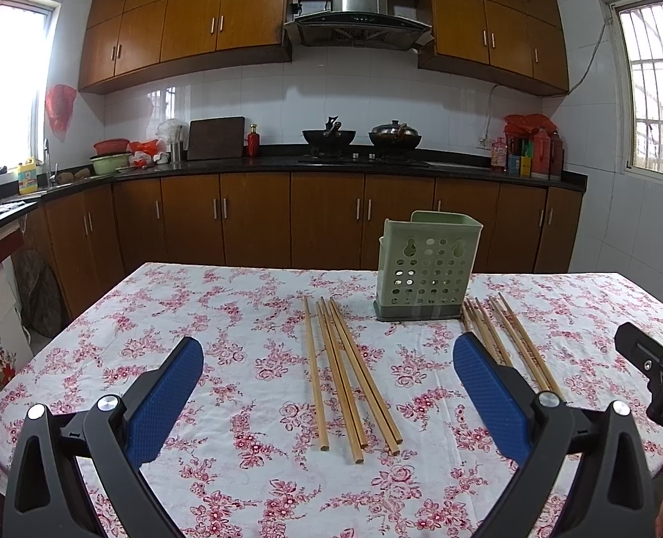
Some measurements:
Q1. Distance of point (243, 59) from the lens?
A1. 1.511 m

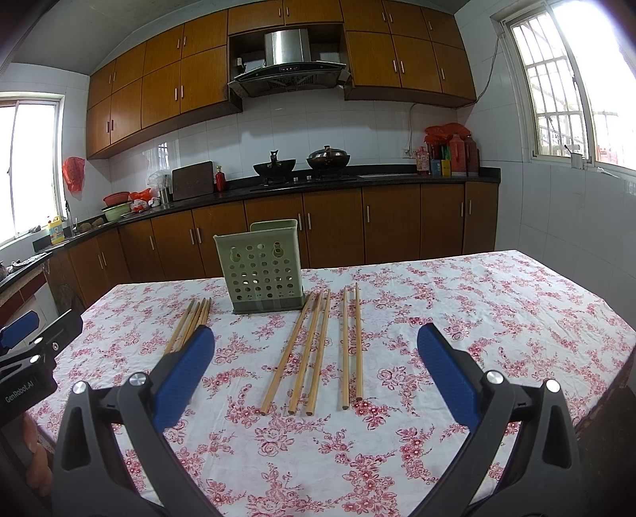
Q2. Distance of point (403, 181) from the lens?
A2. 1.425 m

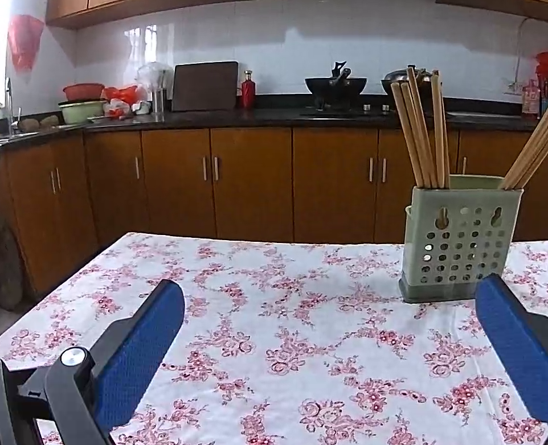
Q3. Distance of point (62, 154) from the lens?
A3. 1.456 m

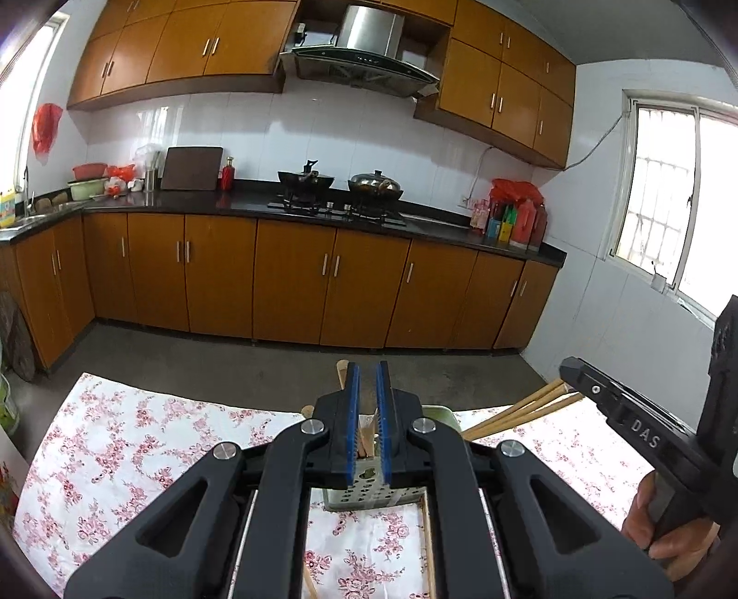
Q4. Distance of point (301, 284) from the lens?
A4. 1.343 m

